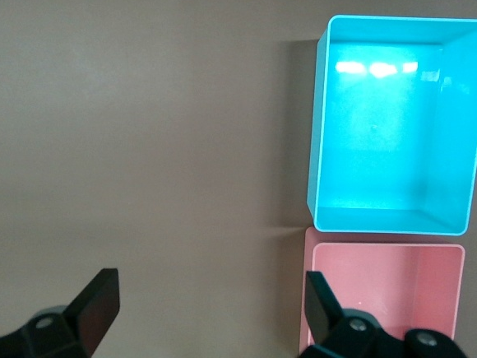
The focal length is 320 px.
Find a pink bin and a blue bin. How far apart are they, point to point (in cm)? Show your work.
Pink bin: at (406, 283), depth: about 60.2 cm
Blue bin: at (402, 82), depth: about 55.8 cm
Difference in the image plane: about 37.3 cm
Depth difference = 60.2 - 55.8 = 4.4 cm
Distance = sqrt(difference in the image plane^2 + depth difference^2) = sqrt(37.3^2 + 4.4^2) = 37.6 cm
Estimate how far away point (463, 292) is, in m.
0.604
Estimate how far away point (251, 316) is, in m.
0.618
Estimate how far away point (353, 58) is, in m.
0.553
